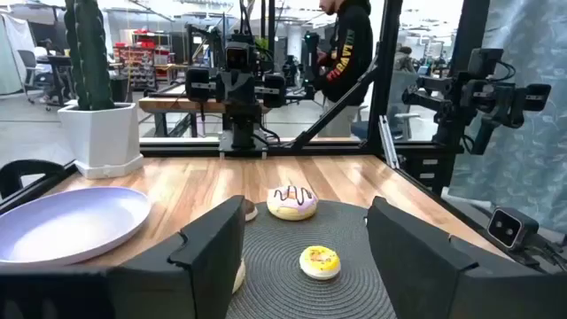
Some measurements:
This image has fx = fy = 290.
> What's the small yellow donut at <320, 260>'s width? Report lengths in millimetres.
47 millimetres.
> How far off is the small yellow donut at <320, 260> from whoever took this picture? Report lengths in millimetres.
336 millimetres.
